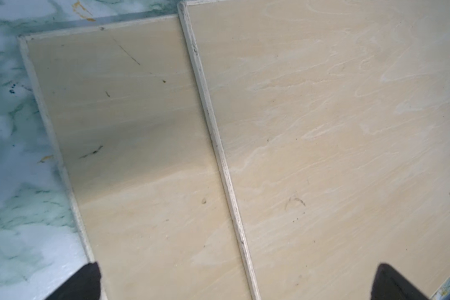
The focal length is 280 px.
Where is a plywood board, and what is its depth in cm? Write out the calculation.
Pixel: (112, 75)
Opposite edges: (84, 228), (222, 191)
Span in the image = √((222 − 84)² + (228 − 191)²) = 143 px
Real span ≈ 8.1 cm
Depth = focal length × real span / span in the image = 280 × 8.1 / 143 = 15.9 cm
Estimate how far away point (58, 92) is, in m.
0.140
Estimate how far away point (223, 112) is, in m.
0.182
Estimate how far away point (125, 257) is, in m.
0.158
